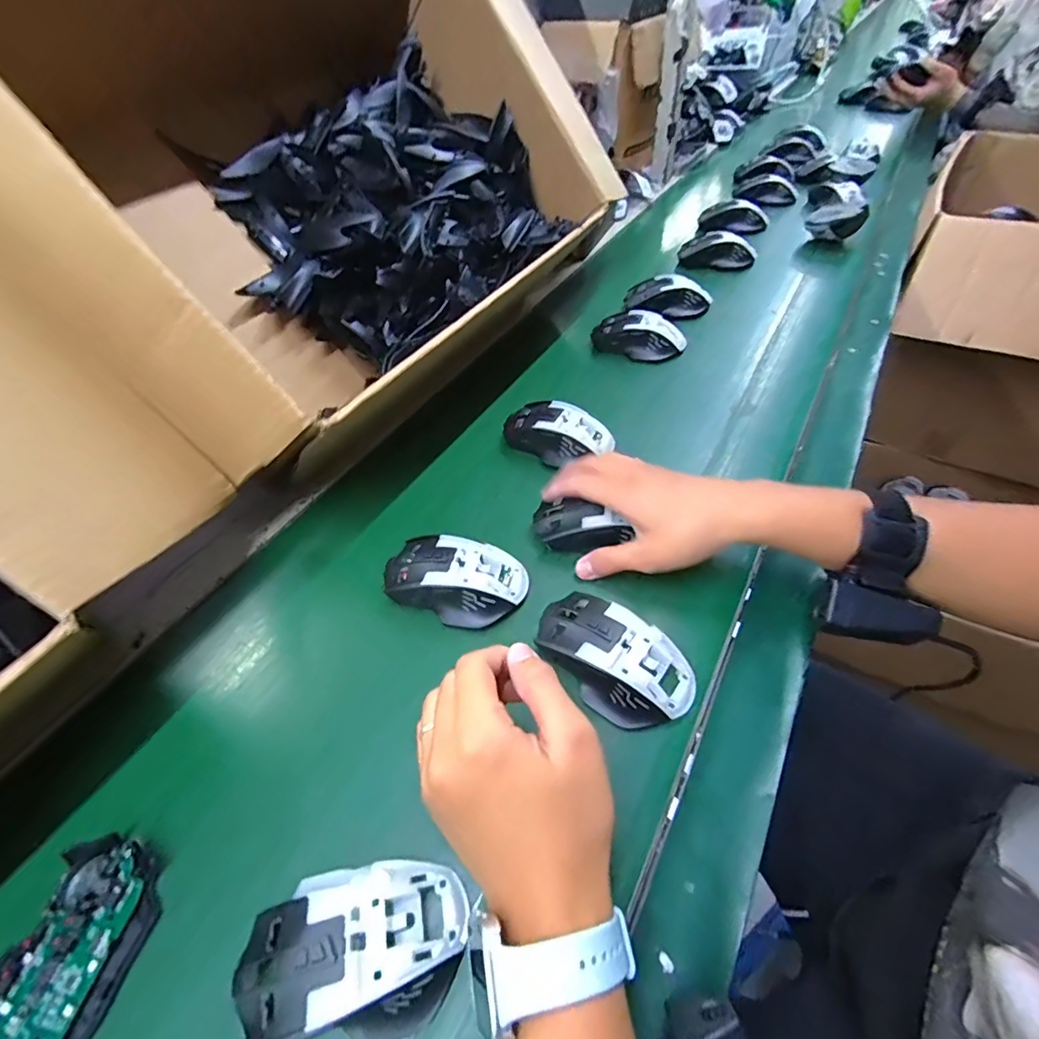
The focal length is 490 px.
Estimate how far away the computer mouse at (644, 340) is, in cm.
62.8
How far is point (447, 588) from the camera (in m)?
0.380
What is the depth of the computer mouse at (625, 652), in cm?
35.2
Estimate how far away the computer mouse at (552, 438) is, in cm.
51.0
